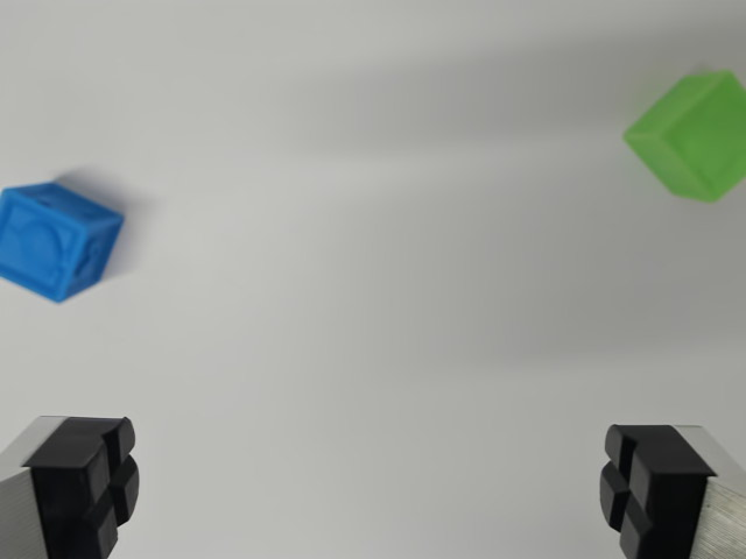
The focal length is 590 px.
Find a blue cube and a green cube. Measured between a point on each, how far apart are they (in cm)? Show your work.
Blue cube: at (56, 242), depth ≈ 35.9 cm
Green cube: at (691, 135), depth ≈ 34.0 cm
Gap across the image ≈ 37.8 cm
Depth gap = 35.9 - 34.0 = 1.9 cm
Total distance = sqrt(gap across the image^2 + depth gap^2) = sqrt(37.8^2 + 1.9^2) = 37.8 cm
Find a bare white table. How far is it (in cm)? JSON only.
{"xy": [373, 303], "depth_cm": 41.8}
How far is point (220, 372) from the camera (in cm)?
43.1
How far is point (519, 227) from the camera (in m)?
0.404
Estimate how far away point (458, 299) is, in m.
0.416
